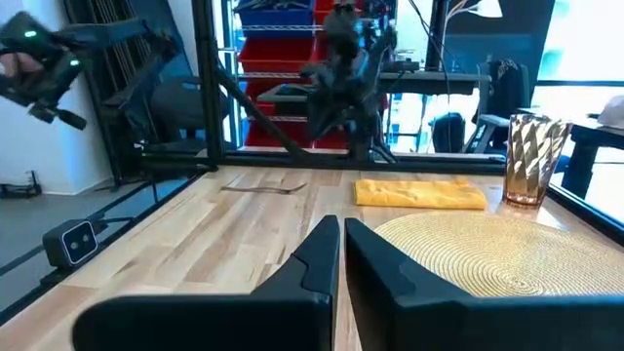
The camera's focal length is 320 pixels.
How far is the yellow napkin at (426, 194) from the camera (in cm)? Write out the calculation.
True size ≈ 23.2 cm
Edge pixels: (355, 193), (483, 195)
Size in the image = √((483 − 355)² + (195 − 193)²) = 128 px
Depth = focal length × true size / size in the image = 320 × 23.2 / 128 = 58.0 cm
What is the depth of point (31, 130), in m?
2.40
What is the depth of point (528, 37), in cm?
202.7
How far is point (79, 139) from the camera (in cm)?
256.7
